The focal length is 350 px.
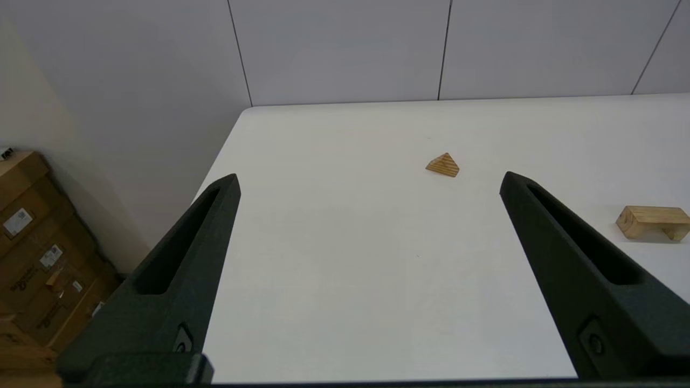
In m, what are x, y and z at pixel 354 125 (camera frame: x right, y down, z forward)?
(0.008, -0.137, 0.653)

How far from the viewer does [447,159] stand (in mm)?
553

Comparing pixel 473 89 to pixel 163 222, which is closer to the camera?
pixel 473 89

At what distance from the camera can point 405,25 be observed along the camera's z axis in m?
0.63

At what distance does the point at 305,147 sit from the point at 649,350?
0.57 metres

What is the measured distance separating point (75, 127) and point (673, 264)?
1.07 m

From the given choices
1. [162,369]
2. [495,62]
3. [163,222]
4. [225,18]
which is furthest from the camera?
[163,222]

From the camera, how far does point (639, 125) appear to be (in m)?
0.63

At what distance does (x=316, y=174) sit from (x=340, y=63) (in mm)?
263

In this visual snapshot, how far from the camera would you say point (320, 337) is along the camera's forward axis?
1.113 feet

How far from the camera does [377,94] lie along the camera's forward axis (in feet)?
2.36

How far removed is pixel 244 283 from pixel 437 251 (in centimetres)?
22.7

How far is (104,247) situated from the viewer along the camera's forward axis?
1025mm

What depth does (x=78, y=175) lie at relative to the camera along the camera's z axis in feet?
2.79

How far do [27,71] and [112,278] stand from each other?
0.67 m

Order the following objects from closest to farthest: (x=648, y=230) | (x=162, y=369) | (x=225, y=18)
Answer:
(x=162, y=369) → (x=648, y=230) → (x=225, y=18)

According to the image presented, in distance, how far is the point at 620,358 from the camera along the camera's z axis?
68mm

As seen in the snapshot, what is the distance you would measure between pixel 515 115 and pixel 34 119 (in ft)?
3.30

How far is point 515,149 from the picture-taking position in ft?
1.91

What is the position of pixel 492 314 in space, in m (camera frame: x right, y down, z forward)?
(0.146, 0.118, 0.353)

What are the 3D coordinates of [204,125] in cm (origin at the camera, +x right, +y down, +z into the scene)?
(-31.8, -16.1, 75.8)

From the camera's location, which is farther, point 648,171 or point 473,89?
point 473,89
